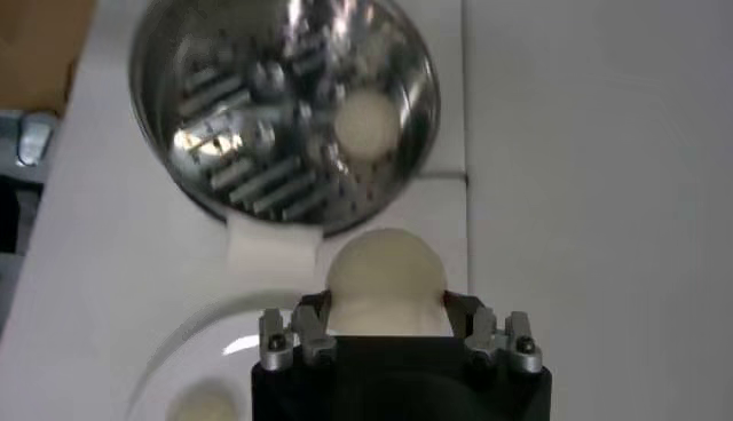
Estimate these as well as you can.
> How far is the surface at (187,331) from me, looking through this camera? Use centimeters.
Approx. 49.3 centimeters.
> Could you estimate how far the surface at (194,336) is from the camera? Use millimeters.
Approx. 489 millimeters.
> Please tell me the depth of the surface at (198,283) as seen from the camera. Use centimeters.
Approx. 51.1 centimeters.
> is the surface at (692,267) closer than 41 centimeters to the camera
No.
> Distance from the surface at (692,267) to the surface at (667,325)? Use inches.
Approx. 4.3 inches.
